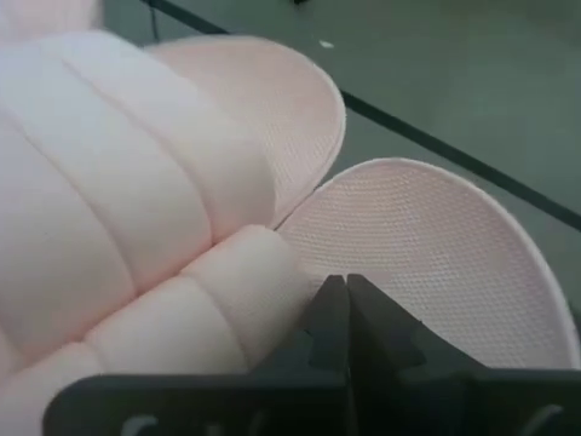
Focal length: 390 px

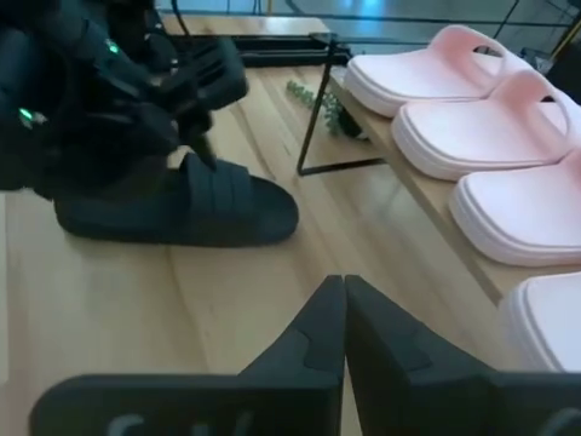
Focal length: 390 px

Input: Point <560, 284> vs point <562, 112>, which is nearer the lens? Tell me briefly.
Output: Point <560, 284>, I think.
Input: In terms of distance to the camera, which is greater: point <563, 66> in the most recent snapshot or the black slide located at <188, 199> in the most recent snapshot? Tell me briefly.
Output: It would be point <563, 66> in the most recent snapshot.
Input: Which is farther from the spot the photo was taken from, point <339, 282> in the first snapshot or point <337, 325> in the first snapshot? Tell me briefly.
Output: Point <339, 282> in the first snapshot sits farther back.
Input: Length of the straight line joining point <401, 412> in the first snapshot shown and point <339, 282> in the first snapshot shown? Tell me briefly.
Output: They're about 41 millimeters apart.
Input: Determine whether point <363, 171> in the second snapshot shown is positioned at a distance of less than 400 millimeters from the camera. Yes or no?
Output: No.
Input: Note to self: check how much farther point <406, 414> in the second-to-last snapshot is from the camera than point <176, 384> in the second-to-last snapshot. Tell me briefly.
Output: By about 23 millimeters.
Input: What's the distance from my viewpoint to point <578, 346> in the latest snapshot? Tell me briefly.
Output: Depth: 200 millimeters.
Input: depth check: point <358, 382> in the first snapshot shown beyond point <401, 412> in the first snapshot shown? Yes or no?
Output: Yes.
